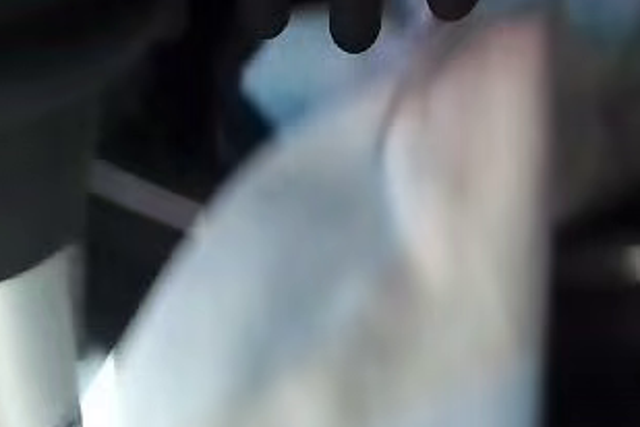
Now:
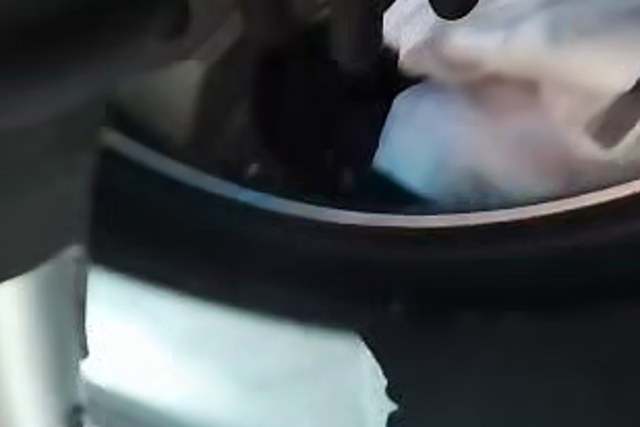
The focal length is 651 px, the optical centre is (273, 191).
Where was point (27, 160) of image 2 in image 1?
on the gripper
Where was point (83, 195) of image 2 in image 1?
on the gripper
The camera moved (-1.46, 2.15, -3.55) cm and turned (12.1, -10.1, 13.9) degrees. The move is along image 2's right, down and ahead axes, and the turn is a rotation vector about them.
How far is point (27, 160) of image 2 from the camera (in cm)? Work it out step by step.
Same point in image 1: it moves with the camera, so can't triangulate
Depth ≈ 6.2 cm
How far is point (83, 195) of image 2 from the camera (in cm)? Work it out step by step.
Same point in image 1: it moves with the camera, so can't triangulate
Depth ≈ 7.0 cm
